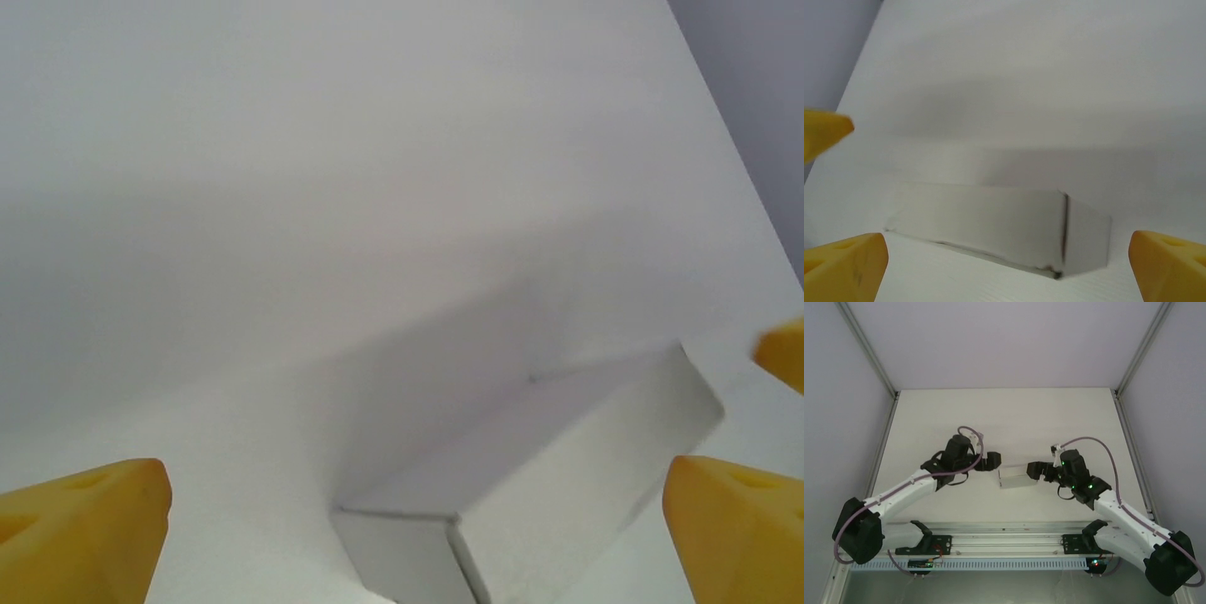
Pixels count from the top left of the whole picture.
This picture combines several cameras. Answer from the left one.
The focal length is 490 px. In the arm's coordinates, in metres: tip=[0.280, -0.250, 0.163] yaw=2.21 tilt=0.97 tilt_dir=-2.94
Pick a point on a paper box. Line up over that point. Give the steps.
Paper box: pixel (540, 491)
Spot straight below the gripper: (229, 494)
Gap right in the picture: about 0.079 m
Gap up in the picture: about 0.000 m
Picture right, in the arm's axes = (cos(yaw), sin(yaw)) = (cos(2.21), sin(2.21)) = (-0.597, 0.803)
Picture up, in the arm's axes = (-sin(yaw), cos(yaw)) = (-0.803, -0.597)
Move = gap right * picture right + gap up * picture up = 0.079 * (-0.597, 0.803) + 0.000 * (-0.803, -0.597) = (-0.047, 0.063) m
New position = tip + move = (0.280, -0.250) + (-0.047, 0.063) = (0.233, -0.187) m
Distance to move = sqrt((-0.047)^2 + 0.063^2) = 0.079 m
Lined up to begin with (within 0.02 m)? 0.079 >= 0.02, so no
